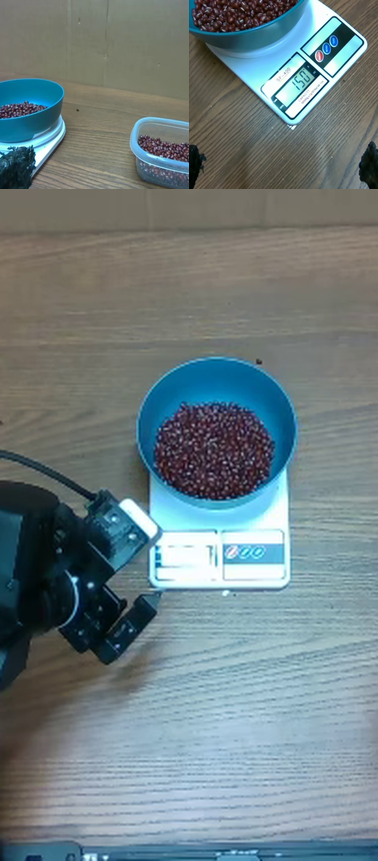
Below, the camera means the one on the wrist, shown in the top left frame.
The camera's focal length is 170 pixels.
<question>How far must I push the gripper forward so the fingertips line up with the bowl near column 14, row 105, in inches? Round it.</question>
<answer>10 in</answer>
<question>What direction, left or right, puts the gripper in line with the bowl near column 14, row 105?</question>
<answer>left</answer>
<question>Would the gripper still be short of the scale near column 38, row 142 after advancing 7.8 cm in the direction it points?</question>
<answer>yes</answer>
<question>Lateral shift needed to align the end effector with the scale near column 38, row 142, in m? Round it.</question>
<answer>left 0.15 m</answer>
